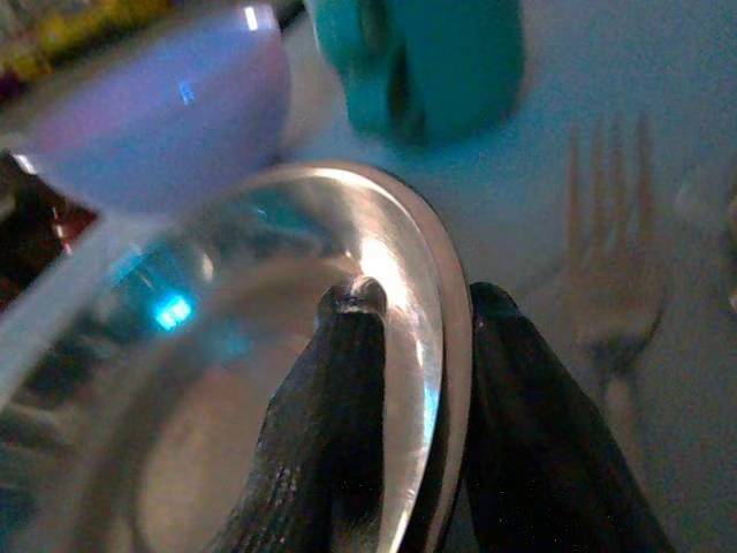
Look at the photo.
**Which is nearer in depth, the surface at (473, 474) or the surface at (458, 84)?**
The surface at (473, 474)

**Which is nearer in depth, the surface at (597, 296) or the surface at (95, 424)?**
The surface at (597, 296)

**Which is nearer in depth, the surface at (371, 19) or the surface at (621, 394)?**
The surface at (621, 394)

